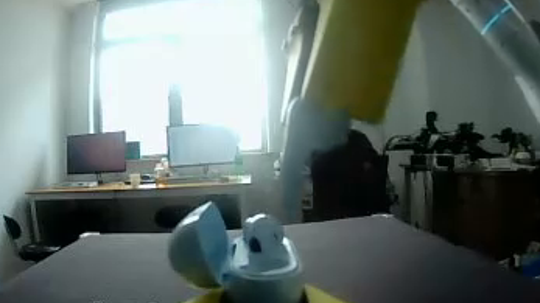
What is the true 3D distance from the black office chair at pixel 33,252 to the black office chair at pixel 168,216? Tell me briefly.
Just about 36.5 inches.
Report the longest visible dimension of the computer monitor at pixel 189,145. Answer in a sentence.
It's 20.8 inches long.
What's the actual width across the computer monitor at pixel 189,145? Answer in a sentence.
It measures about 12.2 inches.
